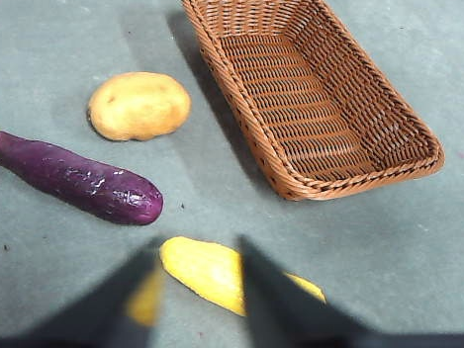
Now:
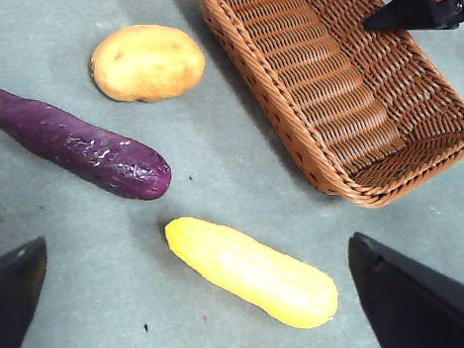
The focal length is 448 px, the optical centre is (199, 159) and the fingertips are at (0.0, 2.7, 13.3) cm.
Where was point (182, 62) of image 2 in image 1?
[169, 102]
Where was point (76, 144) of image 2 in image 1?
[75, 176]
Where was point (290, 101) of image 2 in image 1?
[260, 120]
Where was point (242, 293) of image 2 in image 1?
[234, 307]
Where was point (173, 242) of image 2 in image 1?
[167, 261]
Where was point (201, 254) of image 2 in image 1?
[192, 270]
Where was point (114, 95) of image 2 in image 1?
[109, 135]
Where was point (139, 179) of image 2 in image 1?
[133, 204]
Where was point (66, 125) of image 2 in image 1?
[66, 160]
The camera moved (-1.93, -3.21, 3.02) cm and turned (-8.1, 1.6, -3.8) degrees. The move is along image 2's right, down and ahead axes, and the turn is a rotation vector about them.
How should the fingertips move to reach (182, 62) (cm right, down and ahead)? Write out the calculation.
Match in image 1: (169, 102)
Lens distortion: small
Corrected for the turn = (169, 102) rotated by (8.1, -1.6, 3.8) degrees = (161, 33)
Shift in y = 33 - 62 = -29 px
Pixels from centre = 33 - 159 = -126 px
Depth = (focal length · move down - pixels from centre · move ahead) / shift = (448 · (-3.21) - (-126) · 3.02) / (-29) = (-1438.08 - (-380.52)) / (-29) = -1057.56 / (-29) = 36.5 cm
Right of the camera = (x - centre x) · depth / focal length = (182 - 199) · 36.5 / 448 = -1.4 cm
Down from the camera = (y - centre y) · depth / focal length = (62 - 159) · 36.5 / 448 = -7.9 cm
Offset = (right, down, depth) - fingertips = (-1.4, -7.9, 36.5) - (0.0, 2.7, 13.3) = (-1.4, -10.6, 23.2) cm
Between the fingers? no
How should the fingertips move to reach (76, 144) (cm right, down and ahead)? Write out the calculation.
Match in image 1: (75, 176)
Lens distortion: small
Corrected for the turn = (75, 176) rotated by (8.1, -1.6, 3.8) degrees = (62, 104)
Shift in y = 104 - 144 = -40 px
Pixels from centre = 104 - 159 = -55 px
Depth = (focal length · move down - pixels from centre · move ahead) / shift = (448 · (-3.21) - (-55) · 3.02) / (-40) = (-1438.08 - (-166.1)) / (-40) = -1271.98 / (-40) = 31.8 cm
Right of the camera = (x - centre x) · depth / focal length = (76 - 199) · 31.8 / 448 = -8.7 cm
Down from the camera = (y - centre y) · depth / focal length = (144 - 159) · 31.8 / 448 = -1.1 cm
Offset = (right, down, depth) - fingertips = (-8.7, -1.1, 31.8) - (0.0, 2.7, 13.3) = (-8.7, -3.8, 18.5) cm
Between the fingers? no
